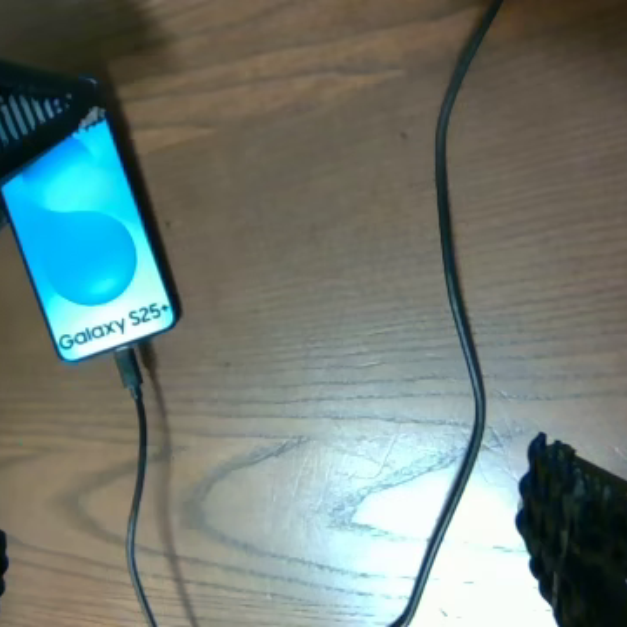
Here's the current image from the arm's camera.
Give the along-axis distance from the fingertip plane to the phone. 10 in
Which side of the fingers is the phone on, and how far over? Left by 4 in
